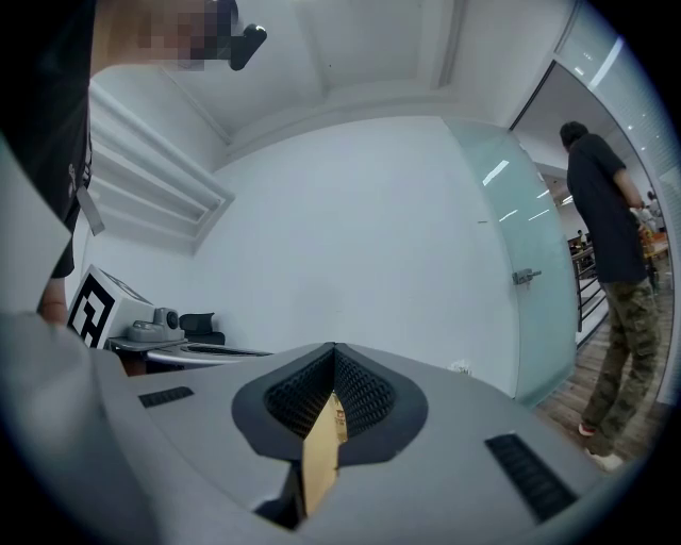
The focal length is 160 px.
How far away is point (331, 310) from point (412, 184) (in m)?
0.936

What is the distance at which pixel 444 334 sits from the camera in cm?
75.6

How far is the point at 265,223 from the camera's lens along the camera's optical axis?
3.529 ft

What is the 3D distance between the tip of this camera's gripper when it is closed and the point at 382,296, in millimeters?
794

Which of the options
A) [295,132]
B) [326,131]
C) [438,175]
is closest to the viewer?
[438,175]

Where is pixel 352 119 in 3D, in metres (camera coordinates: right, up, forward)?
(0.126, 1.415, 1.201)

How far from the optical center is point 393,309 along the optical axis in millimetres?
834

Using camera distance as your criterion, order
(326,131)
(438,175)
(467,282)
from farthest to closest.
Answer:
(326,131) > (438,175) > (467,282)

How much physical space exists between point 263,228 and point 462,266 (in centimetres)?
131.1

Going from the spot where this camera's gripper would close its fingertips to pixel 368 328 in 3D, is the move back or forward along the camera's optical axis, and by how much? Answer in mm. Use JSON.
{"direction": "forward", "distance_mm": 735}

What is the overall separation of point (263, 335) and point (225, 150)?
225.2 centimetres

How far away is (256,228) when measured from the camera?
1084 millimetres

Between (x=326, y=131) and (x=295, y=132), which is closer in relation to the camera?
(x=326, y=131)

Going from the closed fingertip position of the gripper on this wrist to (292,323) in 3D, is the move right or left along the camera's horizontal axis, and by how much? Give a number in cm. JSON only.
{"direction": "left", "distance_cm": 28.0}

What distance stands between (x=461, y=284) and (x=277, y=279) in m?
1.106

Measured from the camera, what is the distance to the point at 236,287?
1.041 meters

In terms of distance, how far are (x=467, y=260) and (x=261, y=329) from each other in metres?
1.346

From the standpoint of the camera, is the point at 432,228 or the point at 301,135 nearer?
the point at 432,228

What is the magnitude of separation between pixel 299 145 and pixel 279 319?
1386 millimetres

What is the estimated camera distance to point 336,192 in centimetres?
100.5

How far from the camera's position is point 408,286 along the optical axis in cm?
83.8

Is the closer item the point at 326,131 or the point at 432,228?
the point at 432,228

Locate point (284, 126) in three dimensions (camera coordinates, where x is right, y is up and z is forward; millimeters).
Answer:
(-610, 1589, 1391)

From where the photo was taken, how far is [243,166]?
1245 millimetres

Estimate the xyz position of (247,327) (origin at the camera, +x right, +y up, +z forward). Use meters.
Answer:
(-0.629, -0.401, 0.978)

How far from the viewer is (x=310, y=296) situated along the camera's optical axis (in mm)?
932

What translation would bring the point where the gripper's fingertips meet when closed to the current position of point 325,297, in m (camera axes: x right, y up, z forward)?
(-0.076, -0.113, 0.808)
